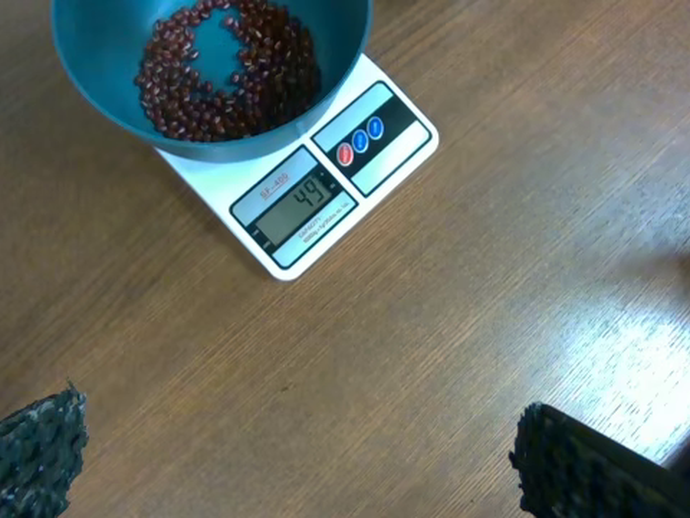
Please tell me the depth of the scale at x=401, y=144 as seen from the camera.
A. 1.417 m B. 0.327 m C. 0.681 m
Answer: B.
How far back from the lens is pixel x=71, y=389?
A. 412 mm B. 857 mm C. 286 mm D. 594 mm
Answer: C.
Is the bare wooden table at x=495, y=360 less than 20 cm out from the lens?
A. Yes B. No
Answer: B.
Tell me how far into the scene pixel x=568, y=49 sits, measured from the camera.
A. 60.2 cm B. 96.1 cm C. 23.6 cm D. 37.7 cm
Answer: D.
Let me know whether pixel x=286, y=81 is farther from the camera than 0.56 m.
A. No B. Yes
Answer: A.
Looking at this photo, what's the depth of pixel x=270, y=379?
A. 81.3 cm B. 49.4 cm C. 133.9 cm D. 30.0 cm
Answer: D.
